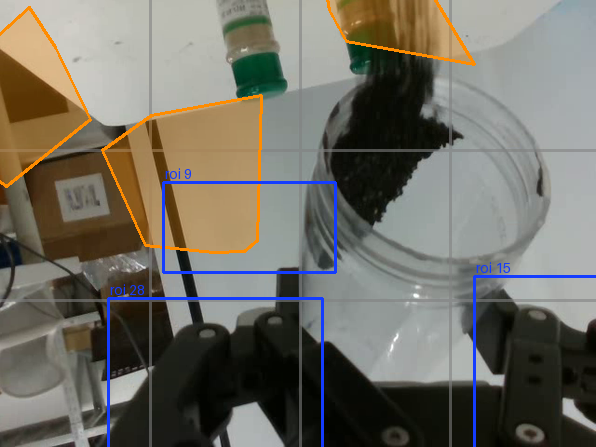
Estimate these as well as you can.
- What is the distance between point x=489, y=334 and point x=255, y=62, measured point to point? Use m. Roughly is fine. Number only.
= 0.26
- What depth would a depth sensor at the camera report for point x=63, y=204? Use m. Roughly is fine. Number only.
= 1.27
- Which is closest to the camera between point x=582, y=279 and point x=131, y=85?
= point x=131, y=85
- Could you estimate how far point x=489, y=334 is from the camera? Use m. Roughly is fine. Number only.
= 0.16
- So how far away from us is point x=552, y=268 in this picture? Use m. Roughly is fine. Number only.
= 1.07
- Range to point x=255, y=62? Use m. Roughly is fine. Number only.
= 0.37
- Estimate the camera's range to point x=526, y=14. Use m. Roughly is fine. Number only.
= 0.70
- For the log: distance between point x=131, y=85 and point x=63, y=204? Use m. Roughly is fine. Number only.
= 0.74
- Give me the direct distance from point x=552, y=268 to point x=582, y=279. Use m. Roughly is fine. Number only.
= 0.06
